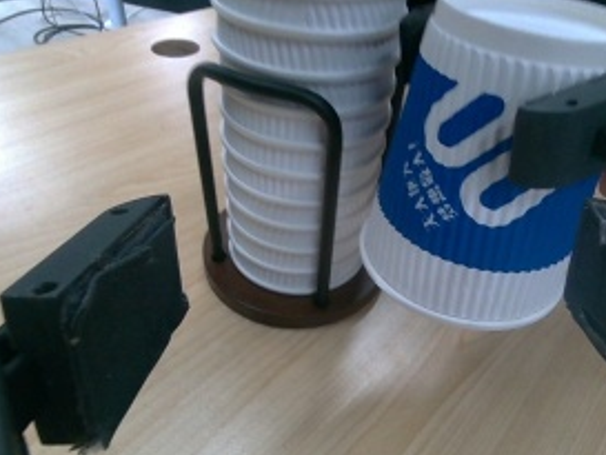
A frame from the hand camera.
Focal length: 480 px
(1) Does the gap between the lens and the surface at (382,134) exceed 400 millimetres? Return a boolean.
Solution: False
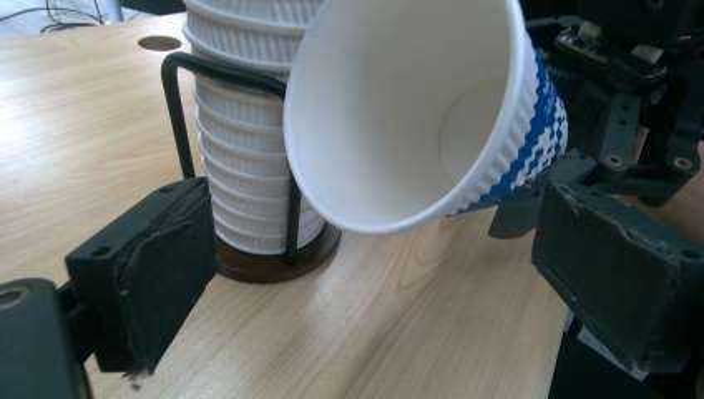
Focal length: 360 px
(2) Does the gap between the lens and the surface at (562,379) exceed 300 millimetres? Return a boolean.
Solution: False
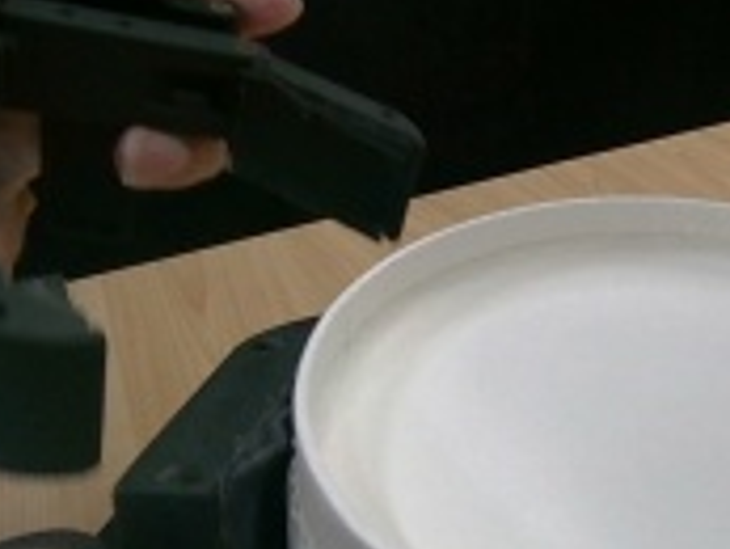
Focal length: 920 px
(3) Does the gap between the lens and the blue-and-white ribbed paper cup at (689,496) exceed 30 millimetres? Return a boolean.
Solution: True
